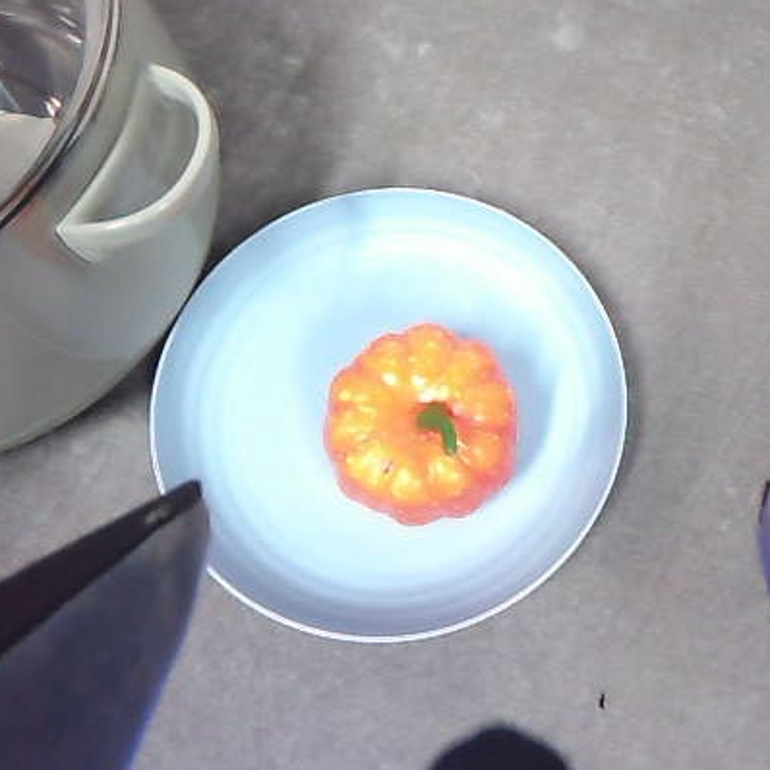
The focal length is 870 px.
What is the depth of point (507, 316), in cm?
40.4
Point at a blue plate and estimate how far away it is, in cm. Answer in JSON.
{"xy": [248, 416], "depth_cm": 38.8}
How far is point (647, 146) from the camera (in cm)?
44.2
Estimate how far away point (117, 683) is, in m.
0.10
